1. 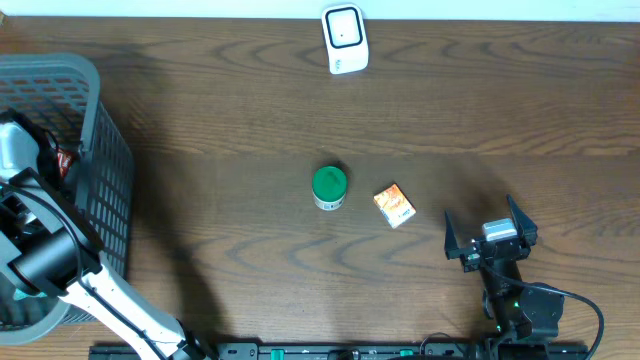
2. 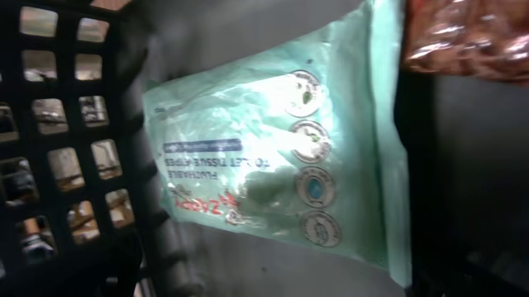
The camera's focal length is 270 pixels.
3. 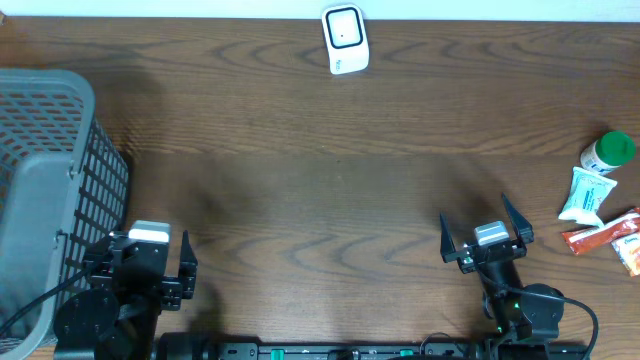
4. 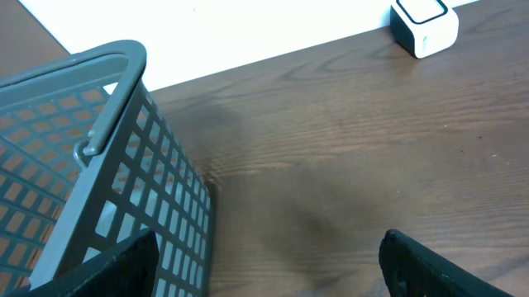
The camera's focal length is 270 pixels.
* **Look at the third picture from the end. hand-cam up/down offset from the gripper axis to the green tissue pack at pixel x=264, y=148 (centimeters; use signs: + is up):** +3.0
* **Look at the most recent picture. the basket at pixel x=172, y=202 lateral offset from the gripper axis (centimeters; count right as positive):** -10.6
